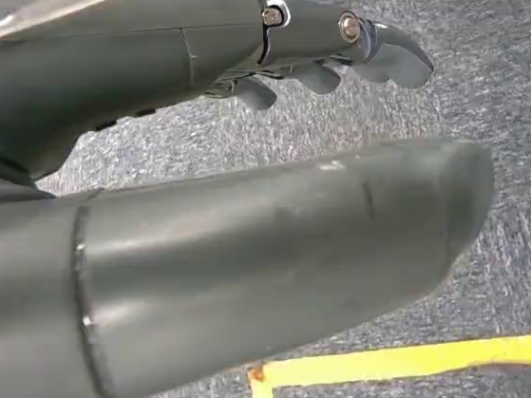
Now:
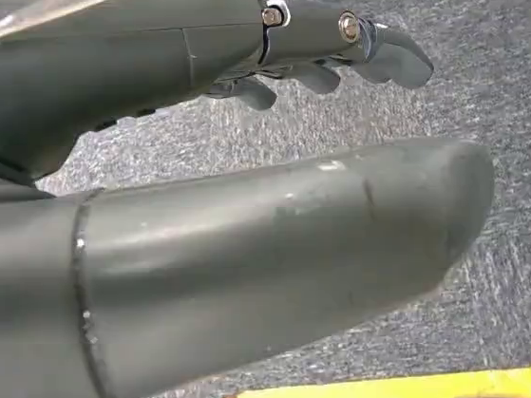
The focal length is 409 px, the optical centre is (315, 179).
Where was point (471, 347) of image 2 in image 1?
[484, 316]
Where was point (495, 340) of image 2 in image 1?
[507, 309]
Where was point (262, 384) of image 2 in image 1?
[287, 355]
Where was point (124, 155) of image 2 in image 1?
[136, 139]
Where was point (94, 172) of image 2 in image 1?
[108, 157]
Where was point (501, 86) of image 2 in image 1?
[510, 56]
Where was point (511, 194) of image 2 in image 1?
[521, 166]
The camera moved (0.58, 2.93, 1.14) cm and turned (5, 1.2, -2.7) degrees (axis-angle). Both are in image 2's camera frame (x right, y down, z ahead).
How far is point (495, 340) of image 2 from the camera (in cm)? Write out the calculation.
In image 1: (507, 309)
Lens distortion: small
Without the rotation = (507, 309) rotated by (-5, -1.2, 2.7) degrees = (496, 357)
Shift in y = 357 - 340 = 17 px
Pixels from centre = 357 - 179 = 178 px
Depth = (focal length * move down - pixels from centre * move ahead) / shift = (409 * 2.93 - 178 * 1.14) / 17 = (1198.37 - 202.92) / 17 = 995.45 / 17 = 58.6 cm
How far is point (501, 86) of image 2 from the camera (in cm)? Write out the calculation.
In image 1: (510, 56)
Lens distortion: small
Without the rotation = (510, 56) rotated by (-5, -1.2, 2.7) degrees = (500, 104)
Shift in y = 104 - 86 = 18 px
Pixels from centre = 104 - 179 = -75 px
Depth = (focal length * move down - pixels from centre * move ahead) / shift = (409 * 2.93 - (-75) * 1.14) / 18 = (1198.37 - (-85.5)) / 18 = 1283.87 / 18 = 71.3 cm
